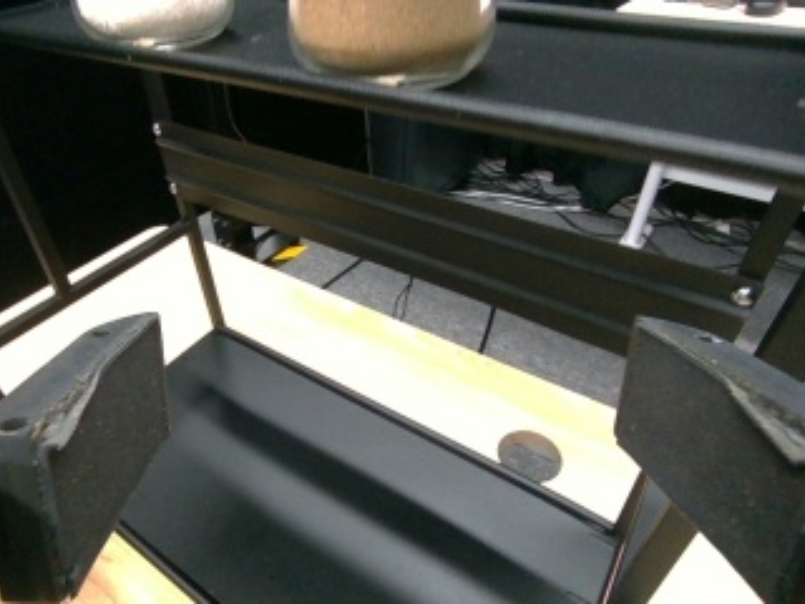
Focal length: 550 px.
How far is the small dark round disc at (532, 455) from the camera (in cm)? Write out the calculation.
Real size ≈ 4.2 cm
Edge pixels: (501, 440), (559, 469)
Size in pixels = sqrt((559 - 501)^2 + (469 - 440)^2) = 65 px
Depth = focal length * real size / size in pixels = 550 * 4.2 / 65 = 35.5 cm
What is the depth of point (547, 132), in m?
0.125
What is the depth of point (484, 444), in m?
0.391
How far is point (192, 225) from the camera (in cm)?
41.4
